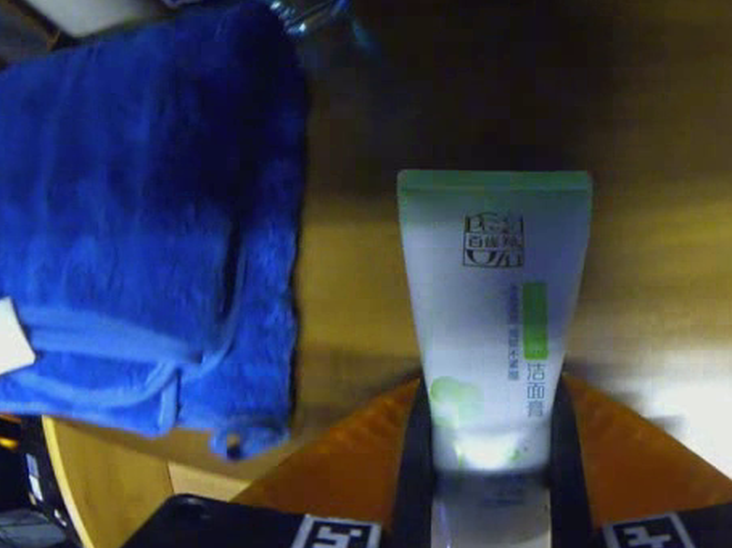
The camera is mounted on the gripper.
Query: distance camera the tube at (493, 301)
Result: The camera is 4.5 inches from the tube at (493, 301).
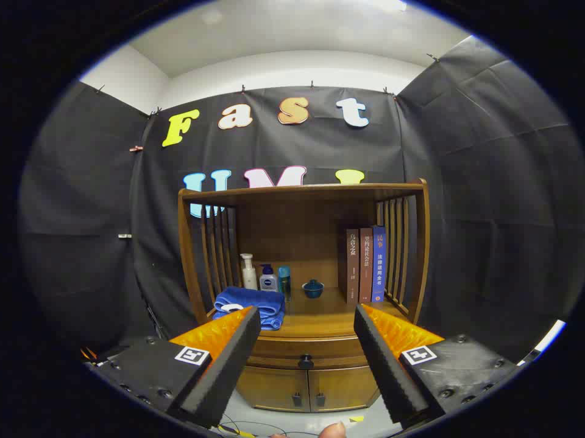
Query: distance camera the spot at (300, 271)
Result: The camera is 33.1 inches from the spot at (300, 271).
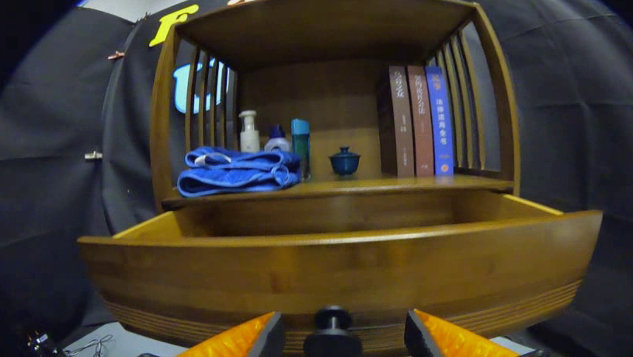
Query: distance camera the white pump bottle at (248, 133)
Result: The camera is 24.2 inches from the white pump bottle at (248, 133).
